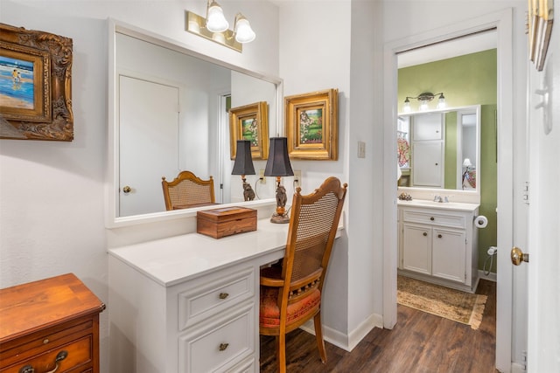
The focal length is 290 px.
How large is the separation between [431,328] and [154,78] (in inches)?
103

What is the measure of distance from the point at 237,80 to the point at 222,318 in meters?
1.56

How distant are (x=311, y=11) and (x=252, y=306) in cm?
206

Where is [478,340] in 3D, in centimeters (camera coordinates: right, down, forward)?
(143, 111, 210)

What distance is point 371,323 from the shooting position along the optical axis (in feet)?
7.46

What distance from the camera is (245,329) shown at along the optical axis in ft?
4.52

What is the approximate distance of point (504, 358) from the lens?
179cm

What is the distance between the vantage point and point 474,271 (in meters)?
3.04

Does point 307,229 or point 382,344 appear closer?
point 307,229

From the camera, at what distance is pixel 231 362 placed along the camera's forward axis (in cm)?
131

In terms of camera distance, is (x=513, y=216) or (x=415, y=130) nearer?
(x=513, y=216)

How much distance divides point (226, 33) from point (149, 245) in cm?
144

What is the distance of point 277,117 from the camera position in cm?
237

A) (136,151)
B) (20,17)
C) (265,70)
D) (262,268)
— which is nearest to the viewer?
(20,17)

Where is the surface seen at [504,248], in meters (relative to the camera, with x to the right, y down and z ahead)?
(1.38, 0.38, 1.79)

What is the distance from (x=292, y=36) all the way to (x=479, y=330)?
2.70 metres

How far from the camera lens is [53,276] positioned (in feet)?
4.17

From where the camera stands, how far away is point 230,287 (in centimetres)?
129

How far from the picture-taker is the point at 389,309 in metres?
2.25

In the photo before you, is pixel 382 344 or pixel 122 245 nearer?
pixel 122 245

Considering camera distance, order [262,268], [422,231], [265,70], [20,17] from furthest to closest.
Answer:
[422,231] → [265,70] → [262,268] → [20,17]

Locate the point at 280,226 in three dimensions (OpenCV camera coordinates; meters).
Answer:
(0.00, 0.28, 2.02)

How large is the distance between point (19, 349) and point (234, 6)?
214 centimetres
